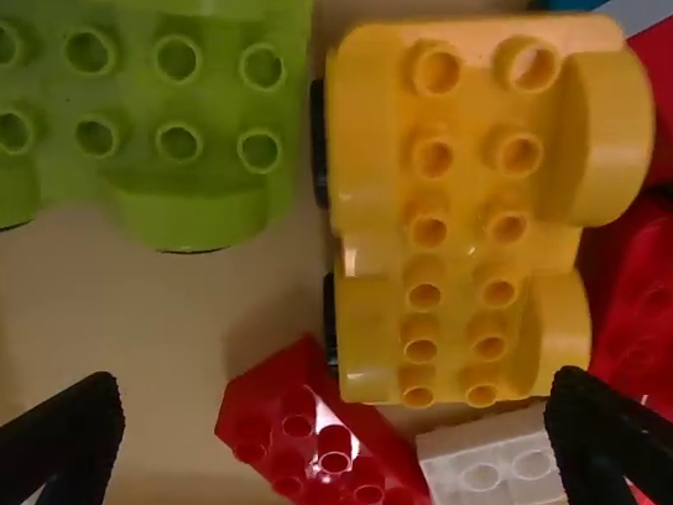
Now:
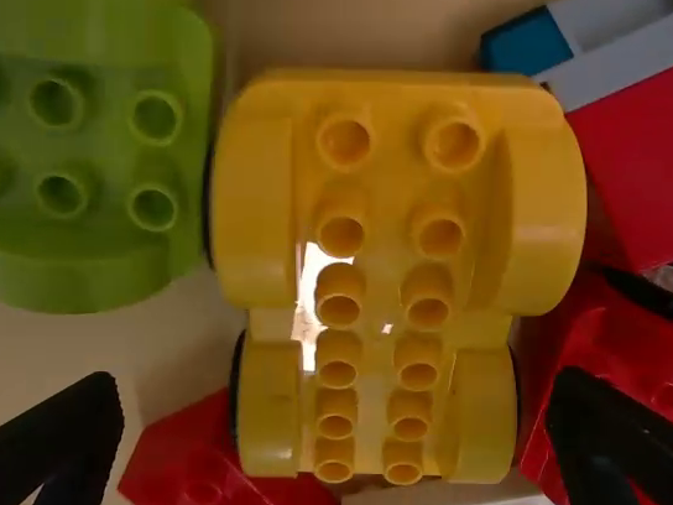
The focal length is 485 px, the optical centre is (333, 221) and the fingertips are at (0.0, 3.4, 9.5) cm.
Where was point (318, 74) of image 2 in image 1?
[409, 17]
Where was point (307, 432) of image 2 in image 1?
[395, 359]
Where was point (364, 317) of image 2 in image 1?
[449, 239]
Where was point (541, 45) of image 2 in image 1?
out of view
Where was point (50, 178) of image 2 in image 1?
[170, 129]
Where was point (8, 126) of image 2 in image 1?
[136, 83]
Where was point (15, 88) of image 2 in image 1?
[144, 47]
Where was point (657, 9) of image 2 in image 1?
out of view
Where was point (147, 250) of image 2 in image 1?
[250, 194]
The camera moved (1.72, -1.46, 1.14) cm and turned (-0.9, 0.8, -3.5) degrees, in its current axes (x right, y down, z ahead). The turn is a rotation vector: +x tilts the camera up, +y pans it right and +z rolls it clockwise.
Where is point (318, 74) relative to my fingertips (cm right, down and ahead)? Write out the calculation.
Same point in image 1: (409, 17)
Lens distortion: small
Corrected for the turn = (409, 17) rotated by (0.9, -0.8, 3.5) degrees = (415, 13)
Shift in x = 415 - 318 = 97 px
Pixels from centre = 415 - 333 = 82 px
Depth = (focal length · move right - pixels from centre · move ahead) / shift = (485 · 1.72 - 82 · 1.14) / 97 = (834.2 - 93.48) / 97 = 740.72 / 97 = 7.6 cm
Right of the camera = (x - centre x) · depth / focal length = (318 - 333) · 7.6 / 485 = -0.2 cm
Down from the camera = (y - centre y) · depth / focal length = (74 - 221) · 7.6 / 485 = -2.3 cm
Offset = (right, down, depth) - fingertips = (-0.2, -2.3, 7.6) - (0.0, 3.4, 9.5) = (-0.2, -5.7, -1.9) cm
If I closed now, would that point be between the fingertips? no
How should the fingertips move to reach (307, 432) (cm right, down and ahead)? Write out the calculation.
Same point in image 1: (395, 359)
Lens distortion: small
Corrected for the turn = (395, 359) rotated by (0.9, -0.8, 3.5) degrees = (380, 354)
Shift in y = 354 - 432 = -78 px
Pixels from centre = 354 - 221 = 133 px
Depth = (focal length · move down - pixels from centre · move ahead) / shift = (485 · (-1.46) - 133 · 1.14) / (-78) = (-708.1 - 151.62) / (-78) = -859.72 / (-78) = 11.0 cm
Right of the camera = (x - centre x) · depth / focal length = (307 - 333) · 11.0 / 485 = -0.6 cm
Down from the camera = (y - centre y) · depth / focal length = (432 - 221) · 11.0 / 485 = 4.8 cm
Offset = (right, down, depth) - fingertips = (-0.6, 4.8, 11.0) - (0.0, 3.4, 9.5) = (-0.6, 1.4, 1.5) cm
If I closed now, would that point be between the fingertips? no
